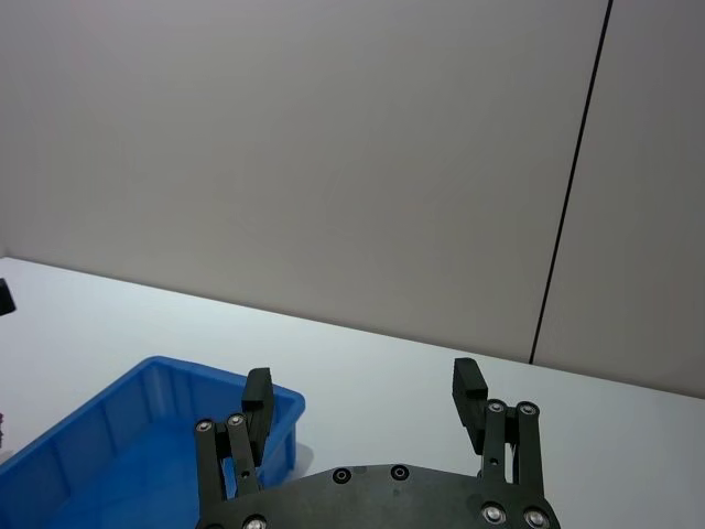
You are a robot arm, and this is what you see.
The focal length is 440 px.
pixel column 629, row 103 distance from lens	427 millimeters
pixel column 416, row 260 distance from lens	567 millimeters
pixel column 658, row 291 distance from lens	483 millimeters
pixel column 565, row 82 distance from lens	440 millimeters
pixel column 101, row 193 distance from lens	693 millimeters
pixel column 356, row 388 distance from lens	507 millimeters
